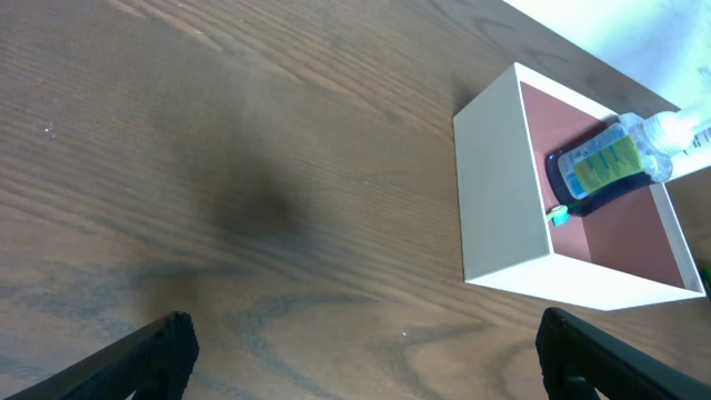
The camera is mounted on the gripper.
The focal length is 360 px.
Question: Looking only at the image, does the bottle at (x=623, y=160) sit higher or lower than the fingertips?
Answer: The bottle at (x=623, y=160) is higher in the image.

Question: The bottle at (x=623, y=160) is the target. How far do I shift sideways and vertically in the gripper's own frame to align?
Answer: Move the gripper 26.4 cm to the right and 4.9 cm down.

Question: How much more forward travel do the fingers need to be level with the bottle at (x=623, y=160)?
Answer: It's 26.7 cm.

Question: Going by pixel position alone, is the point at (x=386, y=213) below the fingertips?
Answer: No.

